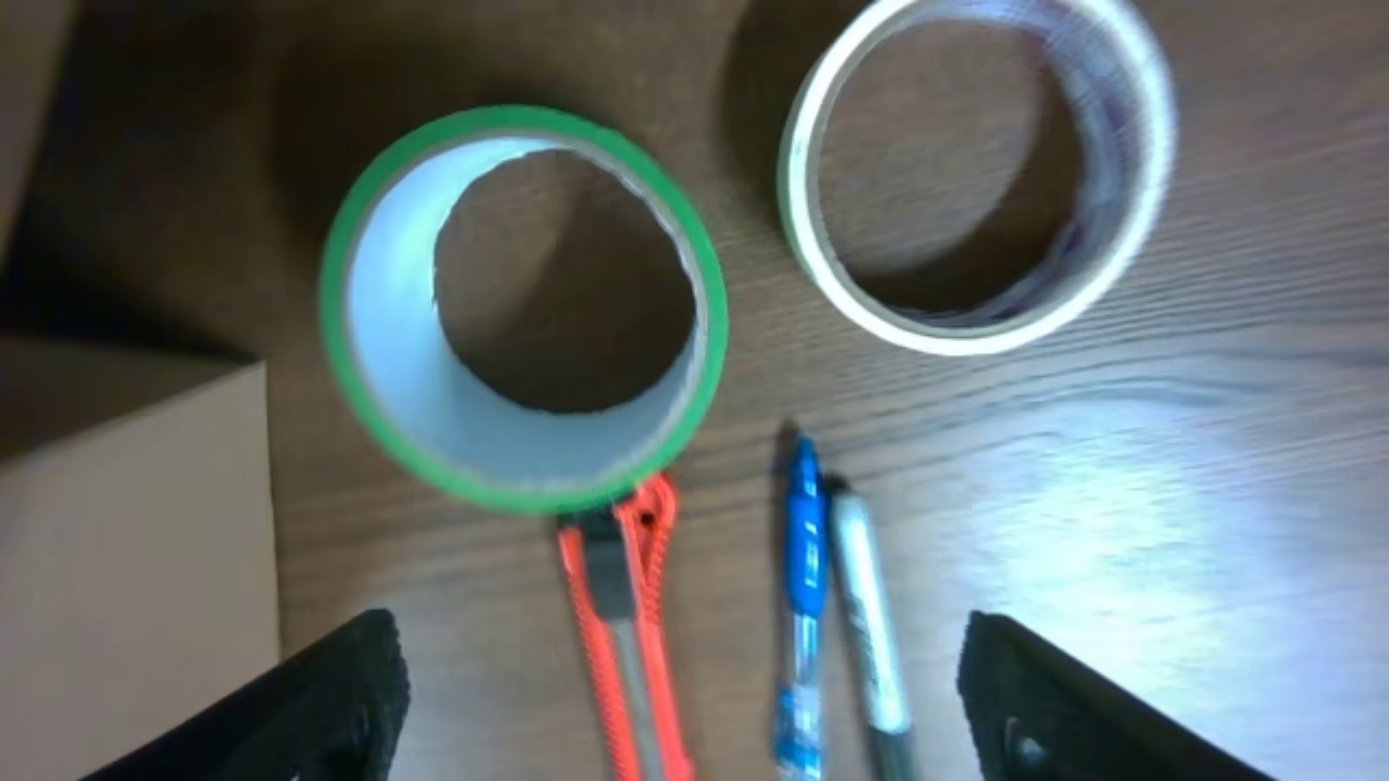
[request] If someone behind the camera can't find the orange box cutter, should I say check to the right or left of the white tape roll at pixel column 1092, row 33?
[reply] left
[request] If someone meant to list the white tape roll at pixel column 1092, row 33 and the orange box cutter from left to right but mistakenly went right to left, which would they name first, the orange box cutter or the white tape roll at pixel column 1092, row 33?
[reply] the white tape roll
